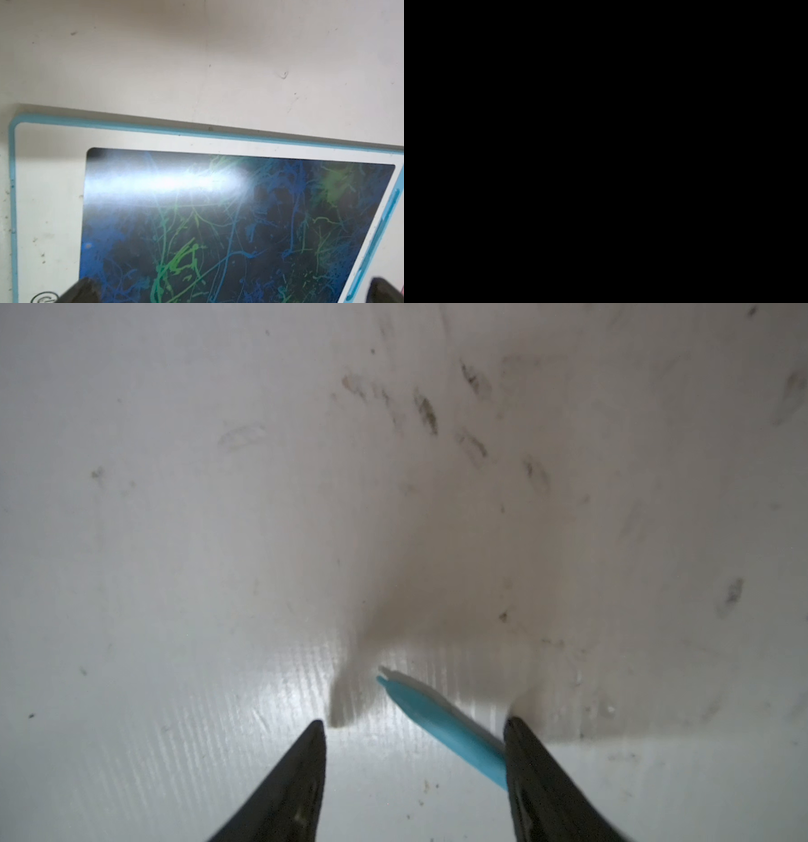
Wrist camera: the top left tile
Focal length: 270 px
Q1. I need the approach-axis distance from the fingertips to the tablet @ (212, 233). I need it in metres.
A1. 0.072 m

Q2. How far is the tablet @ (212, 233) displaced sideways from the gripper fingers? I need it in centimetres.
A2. Left 1.4 cm

